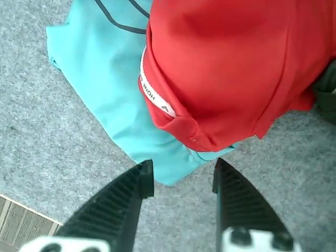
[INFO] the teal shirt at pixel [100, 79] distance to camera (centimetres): 17.1
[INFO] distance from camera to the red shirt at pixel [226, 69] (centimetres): 13.4
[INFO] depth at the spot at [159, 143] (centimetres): 19.2
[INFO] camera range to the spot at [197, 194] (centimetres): 23.6
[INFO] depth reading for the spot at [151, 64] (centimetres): 13.7
